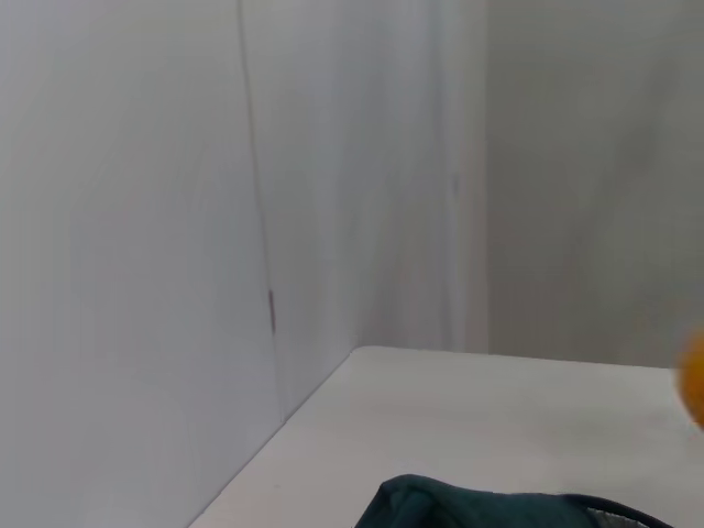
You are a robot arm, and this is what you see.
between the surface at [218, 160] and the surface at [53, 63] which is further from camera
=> the surface at [218, 160]
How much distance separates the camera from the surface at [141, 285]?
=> 47.9 centimetres
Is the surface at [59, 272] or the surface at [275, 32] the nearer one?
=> the surface at [59, 272]
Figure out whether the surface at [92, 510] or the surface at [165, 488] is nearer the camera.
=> the surface at [92, 510]
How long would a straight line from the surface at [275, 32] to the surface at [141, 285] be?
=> 28.8 centimetres
